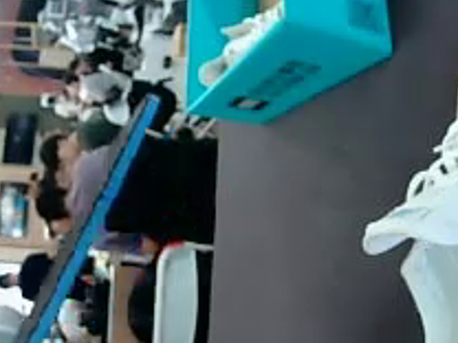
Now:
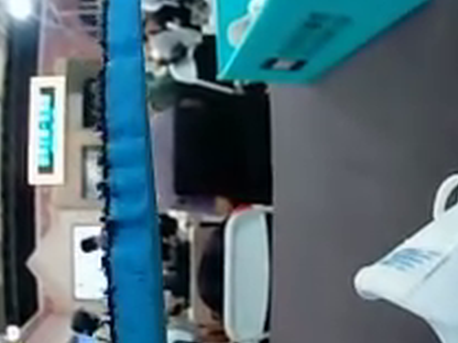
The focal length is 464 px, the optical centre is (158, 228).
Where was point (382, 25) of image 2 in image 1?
[342, 75]
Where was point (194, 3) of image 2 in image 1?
[128, 48]
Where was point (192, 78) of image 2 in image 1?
[124, 120]
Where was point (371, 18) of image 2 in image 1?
[335, 68]
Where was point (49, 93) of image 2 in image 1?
out of view
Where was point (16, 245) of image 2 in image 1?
out of view
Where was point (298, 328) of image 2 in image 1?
out of view
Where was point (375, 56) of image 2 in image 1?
[332, 100]
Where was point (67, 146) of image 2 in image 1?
out of view
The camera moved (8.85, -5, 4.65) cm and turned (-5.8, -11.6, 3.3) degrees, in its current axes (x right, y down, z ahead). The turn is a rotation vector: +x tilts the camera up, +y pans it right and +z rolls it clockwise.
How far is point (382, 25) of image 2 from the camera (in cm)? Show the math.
In image 1: (342, 75)
Lens distortion: too large to triangulate
Estimated depth: about 40.0 cm
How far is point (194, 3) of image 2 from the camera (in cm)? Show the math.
In image 1: (128, 48)
Lens distortion: too large to triangulate
Estimated depth: about 492.2 cm
